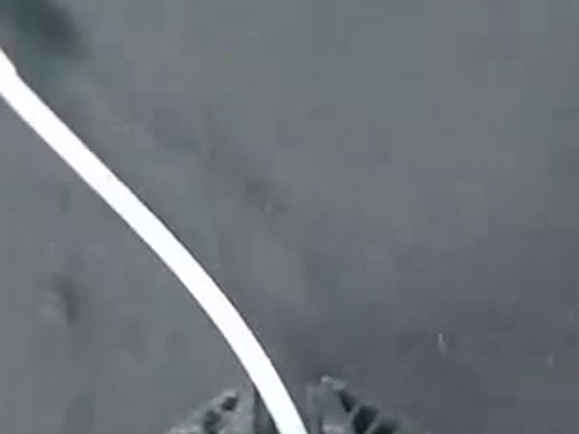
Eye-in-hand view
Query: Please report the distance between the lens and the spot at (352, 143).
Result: 15.3 centimeters
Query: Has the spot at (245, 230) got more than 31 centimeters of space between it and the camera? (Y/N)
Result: N
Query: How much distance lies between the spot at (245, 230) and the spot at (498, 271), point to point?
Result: 4.6 centimeters
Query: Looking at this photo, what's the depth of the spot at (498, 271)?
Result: 15.1 centimeters
